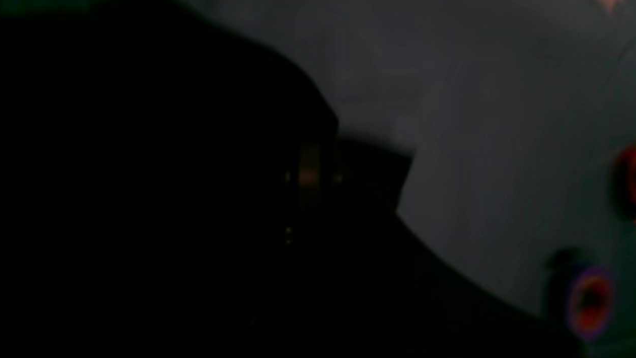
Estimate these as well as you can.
What depth does the camera see the surface at [528, 98] at? Tell me briefly.
197 mm.
Distance of the surface at [476, 277] from the lens? Tell me briefly.
184 mm or so.
How far is it from the surface at [528, 98] over to the surface at [509, 182]? Tell me briefly.
Just about 63 mm.
Measure the straight-line distance from the surface at [536, 203] to the surface at [447, 101]. Answer in a sentence.
That's roughly 99 mm.
Quick one: depth of the surface at [445, 246]? Answer in a sentence.
It's about 180 mm away.
Could you estimate how far the surface at [576, 96] is from the camera? Tell me briefly.
Somewhere near 206 mm.
Please tell me the depth of the surface at [509, 182] as seen from the camera. Tell me briefly.
192 mm.
